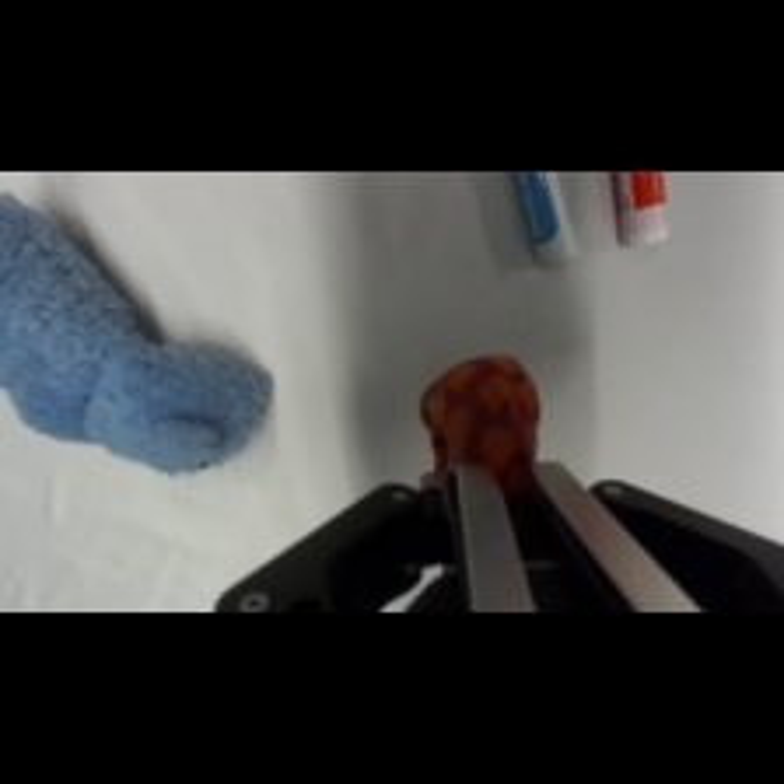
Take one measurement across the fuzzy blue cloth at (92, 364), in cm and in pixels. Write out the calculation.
True span ≈ 6.5 cm
Endpoints: (45, 433), (131, 309)
Span in pixels = √((131 − 45)² + (433 − 309)²) = 151 px
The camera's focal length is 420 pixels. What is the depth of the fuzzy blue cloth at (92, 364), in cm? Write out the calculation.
Distance = focal length × true span ÷ span in pixels = 420 × 6.5 ÷ 151 = 18.1 cm
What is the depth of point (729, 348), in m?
0.217
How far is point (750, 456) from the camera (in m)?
0.232
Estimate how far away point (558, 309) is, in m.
0.214
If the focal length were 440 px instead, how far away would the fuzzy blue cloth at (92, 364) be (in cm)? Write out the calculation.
Distance = focal length × true span ÷ span in pixels = 440 × 6.5 ÷ 151 = 18.9 cm
